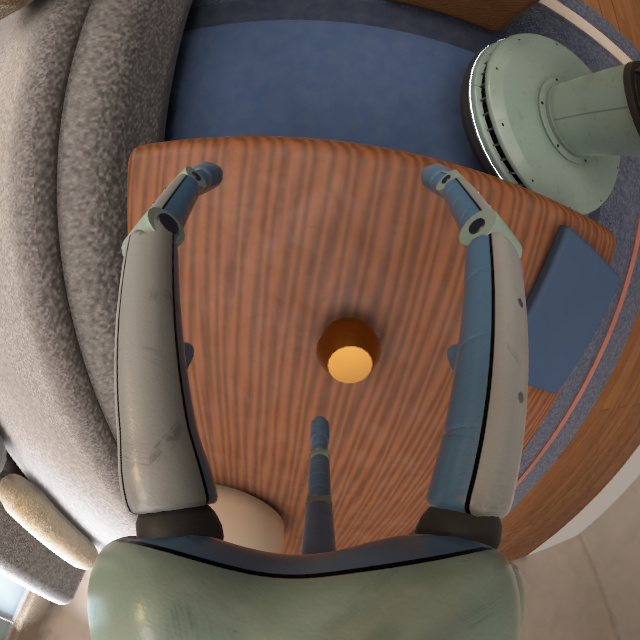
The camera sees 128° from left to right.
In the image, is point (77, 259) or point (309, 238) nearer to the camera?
point (309, 238)

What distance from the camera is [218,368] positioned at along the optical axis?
0.401 m

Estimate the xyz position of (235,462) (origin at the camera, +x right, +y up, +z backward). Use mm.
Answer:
(-164, -277, -495)

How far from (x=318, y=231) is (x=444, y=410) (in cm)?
33.6

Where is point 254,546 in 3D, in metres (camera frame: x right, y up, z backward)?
(-0.129, -0.446, -0.432)

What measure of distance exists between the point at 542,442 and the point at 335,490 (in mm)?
1243

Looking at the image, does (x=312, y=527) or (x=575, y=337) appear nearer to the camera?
(x=312, y=527)

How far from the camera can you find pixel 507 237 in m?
0.061

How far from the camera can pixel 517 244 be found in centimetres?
6.3

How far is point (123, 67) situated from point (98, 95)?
7.9cm

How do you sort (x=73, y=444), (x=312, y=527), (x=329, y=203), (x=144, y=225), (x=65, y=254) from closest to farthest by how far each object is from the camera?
(x=144, y=225)
(x=312, y=527)
(x=329, y=203)
(x=65, y=254)
(x=73, y=444)

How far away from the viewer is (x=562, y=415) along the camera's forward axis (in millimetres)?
976

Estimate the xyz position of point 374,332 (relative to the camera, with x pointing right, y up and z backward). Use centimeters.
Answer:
(6.4, -1.5, -33.2)

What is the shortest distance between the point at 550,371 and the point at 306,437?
0.422 meters

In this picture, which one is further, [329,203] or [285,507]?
[285,507]

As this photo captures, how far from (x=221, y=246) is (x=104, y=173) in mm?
320

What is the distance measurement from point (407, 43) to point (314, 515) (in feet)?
3.008

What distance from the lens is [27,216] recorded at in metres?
0.266

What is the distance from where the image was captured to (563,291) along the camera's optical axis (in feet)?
0.983

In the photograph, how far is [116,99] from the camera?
0.314 metres

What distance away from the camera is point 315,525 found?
0.109 meters

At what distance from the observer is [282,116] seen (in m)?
0.584

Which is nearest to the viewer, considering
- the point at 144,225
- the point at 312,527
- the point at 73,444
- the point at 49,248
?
the point at 144,225
